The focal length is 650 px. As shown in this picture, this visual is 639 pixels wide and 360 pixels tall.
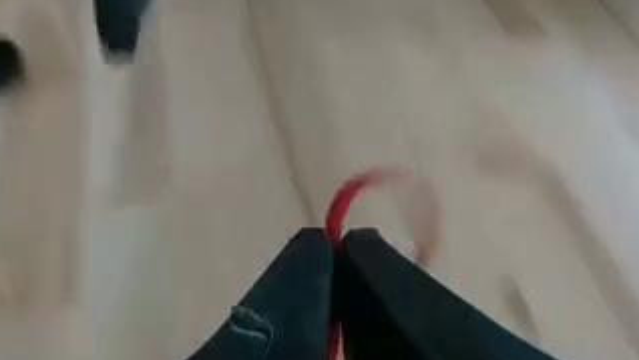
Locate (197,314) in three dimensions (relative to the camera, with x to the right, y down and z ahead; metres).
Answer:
(-0.048, 0.053, 0.259)

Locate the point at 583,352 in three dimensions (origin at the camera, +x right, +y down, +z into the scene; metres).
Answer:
(0.098, 0.064, 0.252)

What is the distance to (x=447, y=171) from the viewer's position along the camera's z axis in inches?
12.28

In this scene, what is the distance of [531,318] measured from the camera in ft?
0.857

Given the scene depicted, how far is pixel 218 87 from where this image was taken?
1.150 feet

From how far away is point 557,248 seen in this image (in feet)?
0.930

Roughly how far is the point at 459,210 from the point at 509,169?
0.037 m

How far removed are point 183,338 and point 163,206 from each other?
6.8cm

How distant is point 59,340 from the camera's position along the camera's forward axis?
0.250m

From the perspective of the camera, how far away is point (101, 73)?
35.8cm

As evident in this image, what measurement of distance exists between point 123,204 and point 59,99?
88mm

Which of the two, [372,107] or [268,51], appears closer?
[372,107]

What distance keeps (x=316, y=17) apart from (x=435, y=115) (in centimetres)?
10.7

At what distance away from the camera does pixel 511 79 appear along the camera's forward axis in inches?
14.09

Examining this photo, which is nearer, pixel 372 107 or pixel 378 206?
pixel 378 206

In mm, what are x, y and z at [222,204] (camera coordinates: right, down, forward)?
(-45, 11, 296)

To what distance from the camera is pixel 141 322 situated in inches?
10.07

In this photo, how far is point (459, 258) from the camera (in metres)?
0.279

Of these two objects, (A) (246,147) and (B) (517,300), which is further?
(A) (246,147)

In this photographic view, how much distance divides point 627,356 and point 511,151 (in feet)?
0.355

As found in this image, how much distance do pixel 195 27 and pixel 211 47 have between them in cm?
2.4

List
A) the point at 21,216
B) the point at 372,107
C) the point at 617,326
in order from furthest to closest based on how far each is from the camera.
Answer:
1. the point at 372,107
2. the point at 21,216
3. the point at 617,326

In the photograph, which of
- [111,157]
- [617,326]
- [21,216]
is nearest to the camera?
[617,326]
